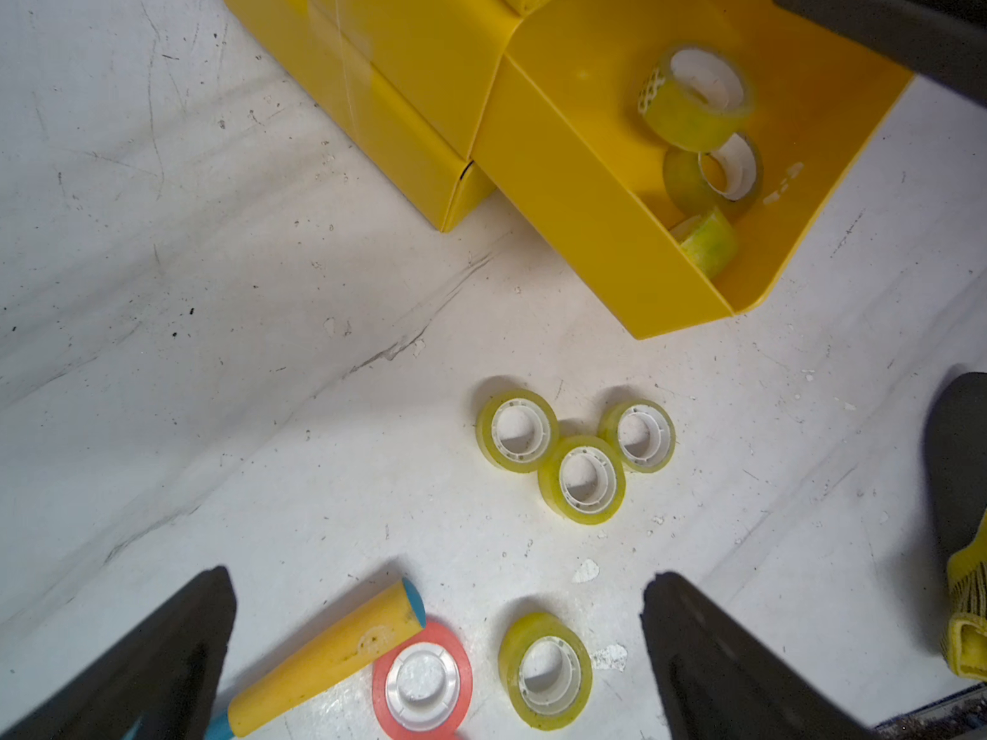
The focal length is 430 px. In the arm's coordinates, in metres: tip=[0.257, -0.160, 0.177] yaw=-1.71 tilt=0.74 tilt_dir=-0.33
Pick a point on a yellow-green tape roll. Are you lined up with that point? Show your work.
Yellow-green tape roll: at (545, 659)
Where the gripper would land, going straight down: (399, 520)
Gap right in the picture ≈ 0.085 m
Gap up in the picture ≈ -0.073 m
Picture right, in the arm's axes = (cos(yaw), sin(yaw)) = (cos(-1.71), sin(-1.71)) = (-0.139, -0.990)
Picture up, in the arm's axes = (-sin(yaw), cos(yaw)) = (0.990, -0.139)
Move = gap right × picture right + gap up × picture up = 0.085 × (-0.139, -0.990) + (-0.073) × (0.990, -0.139) = (-0.084, -0.074) m
Goal = tip + move = (0.257, -0.160) + (-0.084, -0.074) = (0.173, -0.234) m
Length of the move = √((-0.084)² + (-0.074)²) = 0.112 m
Lined up (within 0.02 m)? 0.112 ≥ 0.02, so no
